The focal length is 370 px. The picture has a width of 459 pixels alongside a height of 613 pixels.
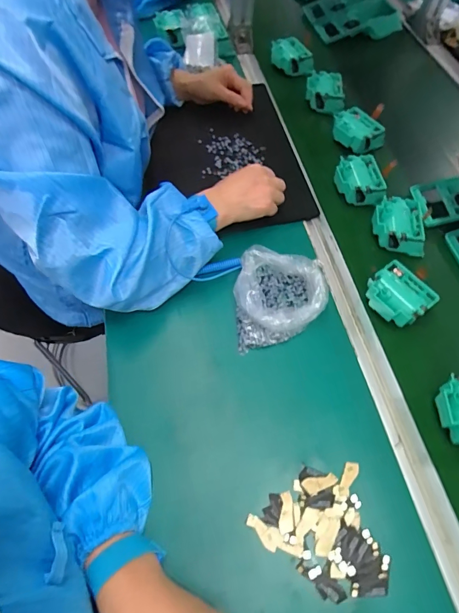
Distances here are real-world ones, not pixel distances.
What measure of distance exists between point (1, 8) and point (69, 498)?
0.405m

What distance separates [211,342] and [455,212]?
43.3 centimetres

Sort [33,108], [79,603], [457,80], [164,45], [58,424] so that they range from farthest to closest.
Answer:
1. [457,80]
2. [164,45]
3. [58,424]
4. [33,108]
5. [79,603]

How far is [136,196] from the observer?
1.486 ft

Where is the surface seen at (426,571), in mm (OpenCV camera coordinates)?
(190, 255, 358)

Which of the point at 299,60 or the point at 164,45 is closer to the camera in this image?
the point at 164,45

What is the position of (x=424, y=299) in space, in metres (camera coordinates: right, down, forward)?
(0.247, -0.009, 0.470)

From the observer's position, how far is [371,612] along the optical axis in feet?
1.105

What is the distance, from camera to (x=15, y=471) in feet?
0.850

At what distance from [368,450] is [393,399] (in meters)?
0.071

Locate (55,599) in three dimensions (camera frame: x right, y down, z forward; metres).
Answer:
(-0.120, 0.202, 0.257)

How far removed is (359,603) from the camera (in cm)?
34.0

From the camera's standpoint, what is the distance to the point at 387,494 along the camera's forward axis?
0.384 m

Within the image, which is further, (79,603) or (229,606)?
(229,606)

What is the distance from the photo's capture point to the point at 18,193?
0.340 meters

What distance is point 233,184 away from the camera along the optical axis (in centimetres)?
50.3

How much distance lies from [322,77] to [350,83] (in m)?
0.076

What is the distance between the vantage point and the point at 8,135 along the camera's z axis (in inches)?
12.85

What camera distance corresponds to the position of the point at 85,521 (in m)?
0.311

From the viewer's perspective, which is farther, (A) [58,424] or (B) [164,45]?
(B) [164,45]

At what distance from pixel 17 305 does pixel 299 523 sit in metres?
0.767

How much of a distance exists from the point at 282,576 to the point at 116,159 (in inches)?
18.09

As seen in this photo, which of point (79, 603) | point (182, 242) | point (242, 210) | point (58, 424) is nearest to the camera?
point (79, 603)
